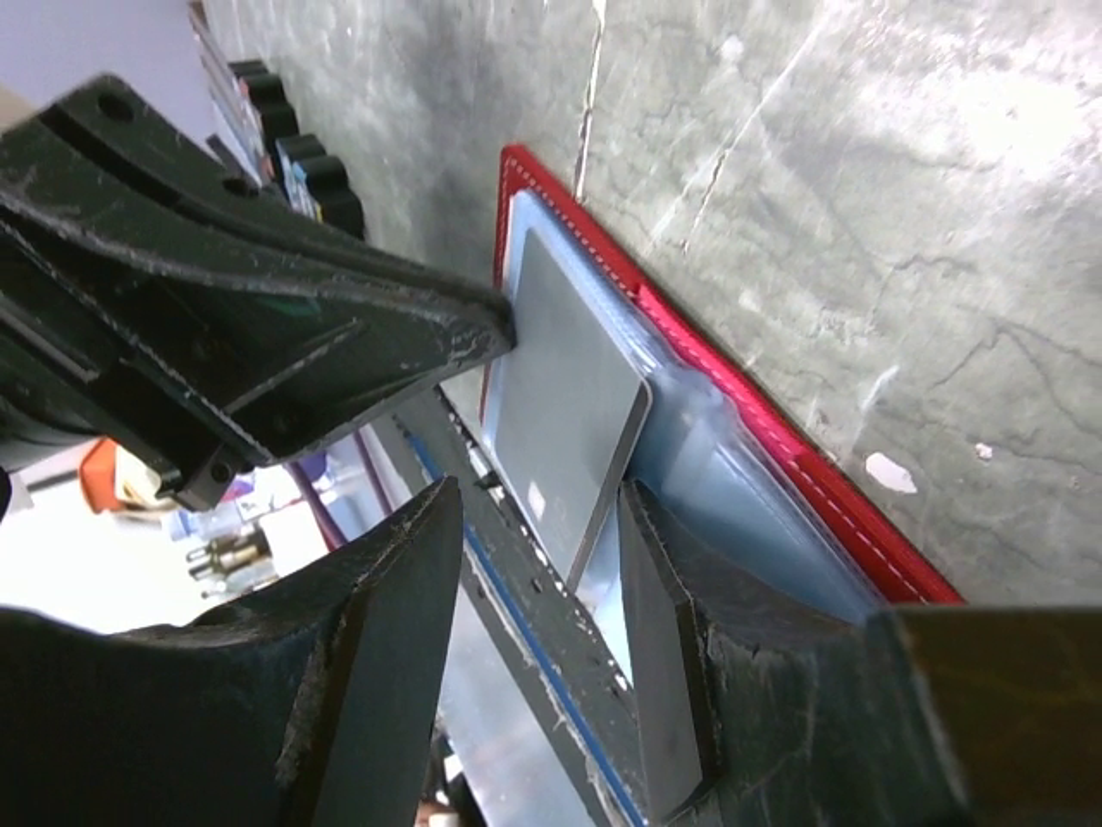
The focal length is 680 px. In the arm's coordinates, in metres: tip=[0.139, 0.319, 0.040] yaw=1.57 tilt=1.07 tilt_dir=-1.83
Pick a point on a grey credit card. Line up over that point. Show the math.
Grey credit card: pixel (569, 400)
Spot straight below the gripper: (594, 472)
Gap right in the picture ≈ -0.013 m
Gap up in the picture ≈ 0.011 m
Picture right, in the arm's axes = (cos(yaw), sin(yaw)) = (cos(1.57), sin(1.57)) = (0.001, 1.000)
Picture up, in the arm's axes = (-sin(yaw), cos(yaw)) = (-1.000, 0.001)
Move = gap right × picture right + gap up × picture up = -0.013 × (0.001, 1.000) + 0.011 × (-1.000, 0.001) = (-0.011, -0.013) m
New position = tip + move = (0.139, 0.319) + (-0.011, -0.013) = (0.128, 0.306) m
Length of the move = √((-0.011)² + (-0.013)²) = 0.017 m
Lined up already (within 0.02 m)? 0.017 < 0.02, so yes
